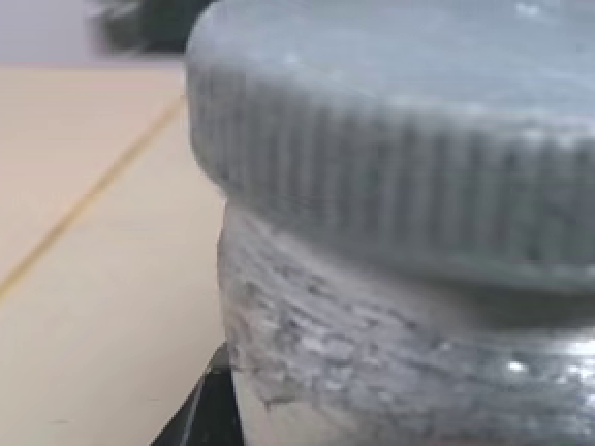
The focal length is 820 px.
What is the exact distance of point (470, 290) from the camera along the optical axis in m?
0.050

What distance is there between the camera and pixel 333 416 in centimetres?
5.5

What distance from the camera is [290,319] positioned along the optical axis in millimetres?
56

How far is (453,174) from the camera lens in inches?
1.92

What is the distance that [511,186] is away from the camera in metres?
0.048

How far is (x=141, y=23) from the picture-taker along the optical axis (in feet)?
0.254

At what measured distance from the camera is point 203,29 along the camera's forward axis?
6.1cm

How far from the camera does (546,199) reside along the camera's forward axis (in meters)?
0.047

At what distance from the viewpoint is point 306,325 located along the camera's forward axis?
0.180 feet

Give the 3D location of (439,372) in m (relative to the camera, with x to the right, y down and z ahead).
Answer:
(0.009, 0.010, 0.052)
